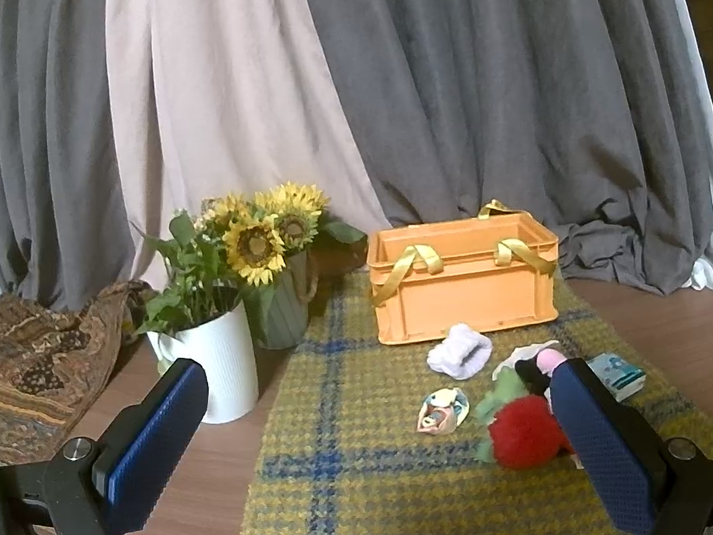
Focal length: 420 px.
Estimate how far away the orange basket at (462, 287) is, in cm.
62.6
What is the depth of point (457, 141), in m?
0.726
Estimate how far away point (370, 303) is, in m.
0.793
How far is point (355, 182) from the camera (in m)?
0.813
